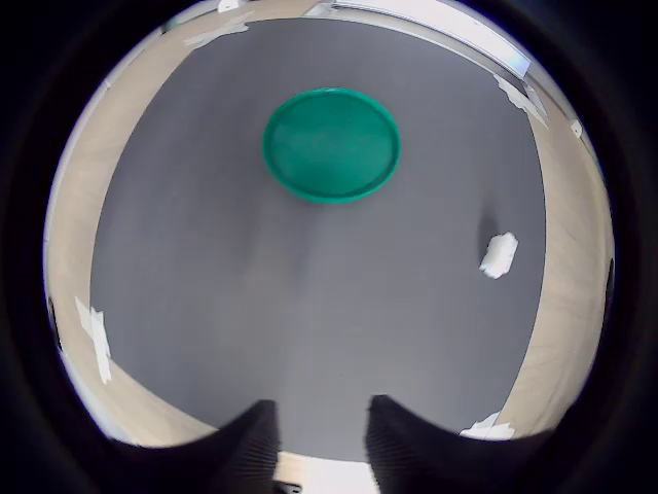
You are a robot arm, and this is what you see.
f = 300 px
- Camera-to-spot at (259,237) range?
- ~16.6 cm
- Camera-to-green lid at (332,144) range?
- ~17.2 cm
- Camera-to-white terminal at (501,255) range?
- ~15.1 cm
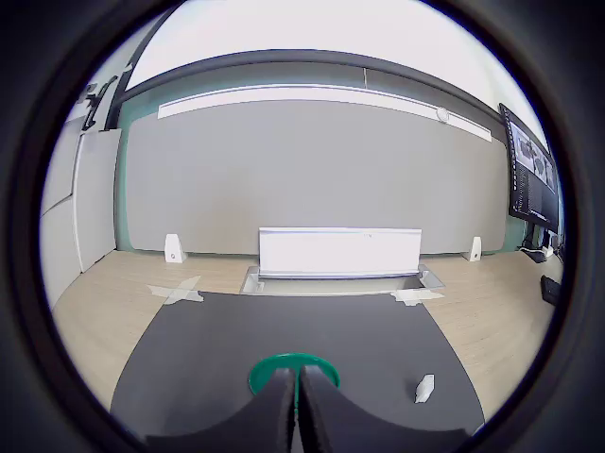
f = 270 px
- Camera-to-dark mat at (189,367) range?
- ~22.0 cm
- Camera-to-white terminal at (425,388) range?
- ~17.3 cm
- Camera-to-spot at (460,171) range?
- ~46.8 cm
